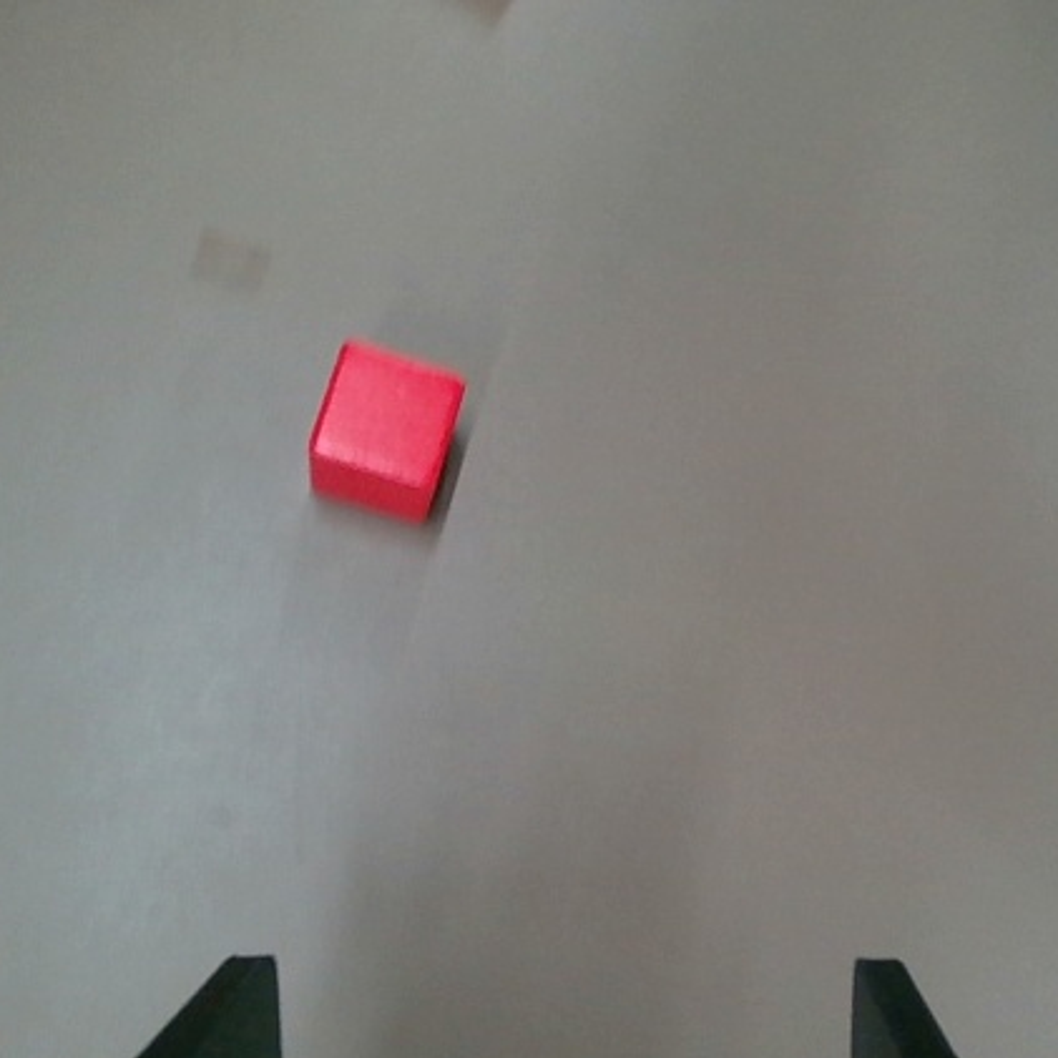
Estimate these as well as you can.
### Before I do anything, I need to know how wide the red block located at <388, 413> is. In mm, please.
48 mm

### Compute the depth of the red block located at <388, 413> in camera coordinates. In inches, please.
14.6 in

